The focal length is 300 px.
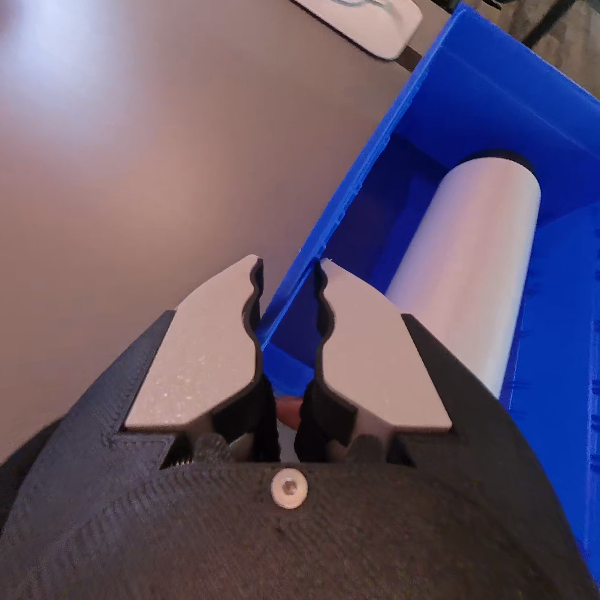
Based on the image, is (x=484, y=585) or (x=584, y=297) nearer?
(x=484, y=585)

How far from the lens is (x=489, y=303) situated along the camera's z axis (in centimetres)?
17.6

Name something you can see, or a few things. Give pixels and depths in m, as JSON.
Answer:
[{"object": "pale bottle", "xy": [475, 262], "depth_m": 0.182}]

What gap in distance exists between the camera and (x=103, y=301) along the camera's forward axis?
0.172 metres

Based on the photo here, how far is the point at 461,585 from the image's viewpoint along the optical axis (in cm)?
4.4

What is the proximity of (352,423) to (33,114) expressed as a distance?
10.72 inches

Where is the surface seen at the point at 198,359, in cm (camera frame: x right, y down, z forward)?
(-2.7, 1.5, 7.8)

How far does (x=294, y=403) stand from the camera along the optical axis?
18.4 cm

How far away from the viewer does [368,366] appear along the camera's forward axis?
0.258 ft

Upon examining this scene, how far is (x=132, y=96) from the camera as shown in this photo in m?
0.218

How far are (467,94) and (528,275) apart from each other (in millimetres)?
172

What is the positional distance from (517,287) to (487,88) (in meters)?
0.198

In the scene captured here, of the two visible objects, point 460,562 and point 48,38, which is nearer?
point 460,562

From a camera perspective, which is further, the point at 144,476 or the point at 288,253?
the point at 288,253

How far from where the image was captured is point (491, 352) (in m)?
0.170

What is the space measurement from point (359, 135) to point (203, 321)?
0.887 ft

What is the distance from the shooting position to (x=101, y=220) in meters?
0.185

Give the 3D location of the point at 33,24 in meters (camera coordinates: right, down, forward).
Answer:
(-0.202, -0.208, 0.207)
